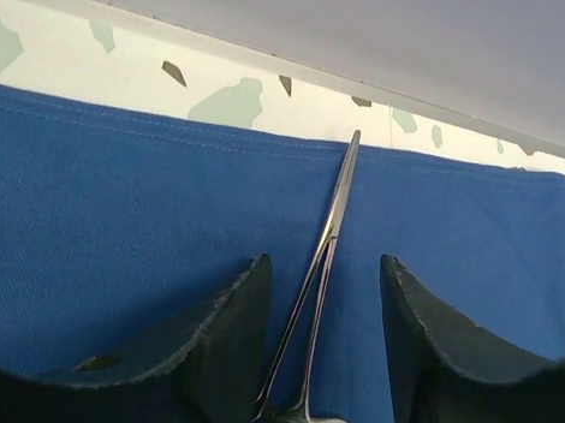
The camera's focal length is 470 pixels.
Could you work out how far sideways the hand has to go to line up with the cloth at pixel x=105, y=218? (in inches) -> Left 2.3 inches
